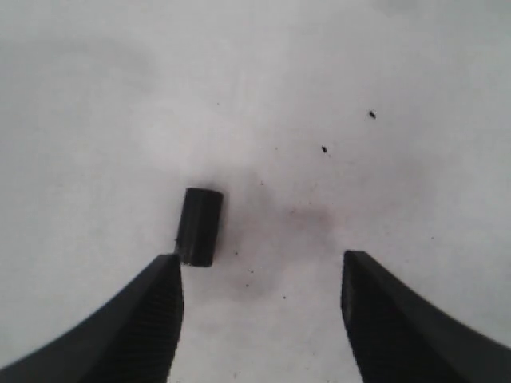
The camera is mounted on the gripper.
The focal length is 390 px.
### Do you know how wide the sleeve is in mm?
17

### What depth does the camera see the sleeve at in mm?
170

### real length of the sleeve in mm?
33

